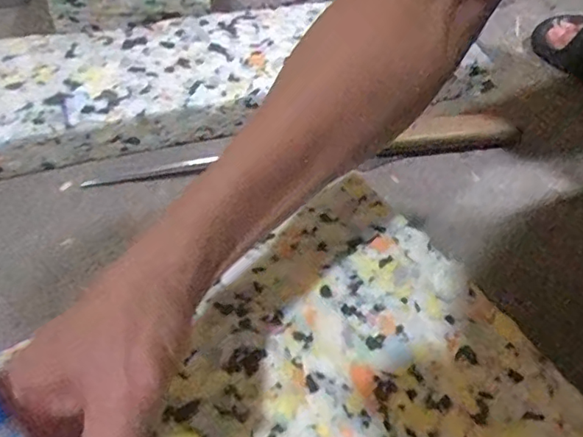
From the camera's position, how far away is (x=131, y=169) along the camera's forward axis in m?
0.504

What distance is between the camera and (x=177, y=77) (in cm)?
51.3

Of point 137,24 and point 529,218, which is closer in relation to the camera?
point 529,218

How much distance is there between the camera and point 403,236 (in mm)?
409

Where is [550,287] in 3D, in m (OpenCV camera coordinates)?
(0.210, 0.055, 0.449)

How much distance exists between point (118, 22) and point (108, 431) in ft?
1.580

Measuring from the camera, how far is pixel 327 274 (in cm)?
38.5

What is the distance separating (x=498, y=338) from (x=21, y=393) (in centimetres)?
28.2

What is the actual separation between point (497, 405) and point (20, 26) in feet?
2.125

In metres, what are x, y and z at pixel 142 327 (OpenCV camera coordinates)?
(-0.060, 0.044, 0.223)

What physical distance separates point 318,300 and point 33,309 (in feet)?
0.700

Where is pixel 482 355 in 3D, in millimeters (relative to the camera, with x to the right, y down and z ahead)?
(121, 87, 353)

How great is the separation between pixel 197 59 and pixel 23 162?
7.40 inches

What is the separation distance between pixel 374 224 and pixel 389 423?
0.145 meters

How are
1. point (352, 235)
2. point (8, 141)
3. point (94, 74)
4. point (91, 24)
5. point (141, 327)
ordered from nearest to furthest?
point (141, 327)
point (352, 235)
point (8, 141)
point (94, 74)
point (91, 24)

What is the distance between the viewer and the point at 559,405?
33.6 centimetres

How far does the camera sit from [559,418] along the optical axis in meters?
0.332

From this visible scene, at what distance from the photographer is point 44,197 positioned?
467 millimetres

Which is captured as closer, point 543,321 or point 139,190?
point 543,321

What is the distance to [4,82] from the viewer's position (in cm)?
49.6

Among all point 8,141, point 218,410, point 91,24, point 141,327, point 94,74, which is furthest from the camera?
point 91,24

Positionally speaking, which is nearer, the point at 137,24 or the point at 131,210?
the point at 131,210

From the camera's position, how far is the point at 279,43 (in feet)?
1.852
